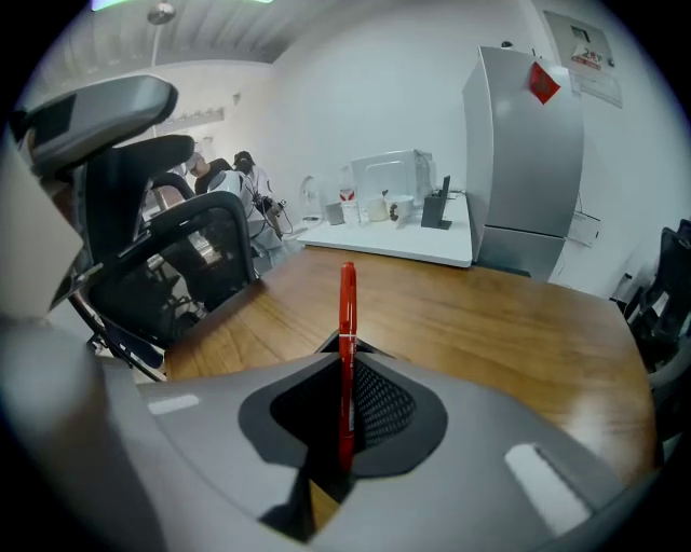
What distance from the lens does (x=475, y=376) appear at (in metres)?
0.159

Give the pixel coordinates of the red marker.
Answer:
[348,322]

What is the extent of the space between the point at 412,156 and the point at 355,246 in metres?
0.416

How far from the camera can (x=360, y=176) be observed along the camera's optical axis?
0.657 m

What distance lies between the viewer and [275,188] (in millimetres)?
2176

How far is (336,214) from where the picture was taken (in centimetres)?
65.0

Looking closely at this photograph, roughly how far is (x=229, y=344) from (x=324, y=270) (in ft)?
0.941

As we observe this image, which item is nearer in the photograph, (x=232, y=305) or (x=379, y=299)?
(x=379, y=299)

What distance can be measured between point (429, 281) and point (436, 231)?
0.226 m

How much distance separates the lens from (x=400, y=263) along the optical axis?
1.303ft

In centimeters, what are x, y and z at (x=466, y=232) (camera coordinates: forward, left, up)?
(42.0, -36.1, 12.6)

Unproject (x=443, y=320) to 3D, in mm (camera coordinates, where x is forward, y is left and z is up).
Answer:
(244, -160, -78)

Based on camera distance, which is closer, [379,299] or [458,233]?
[379,299]

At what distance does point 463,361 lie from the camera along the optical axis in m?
0.181

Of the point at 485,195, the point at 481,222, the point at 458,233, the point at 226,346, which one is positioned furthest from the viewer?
the point at 481,222

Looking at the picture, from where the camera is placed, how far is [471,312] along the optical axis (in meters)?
0.242

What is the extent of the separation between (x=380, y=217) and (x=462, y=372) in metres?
0.562

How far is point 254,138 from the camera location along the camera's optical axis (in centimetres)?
187.2
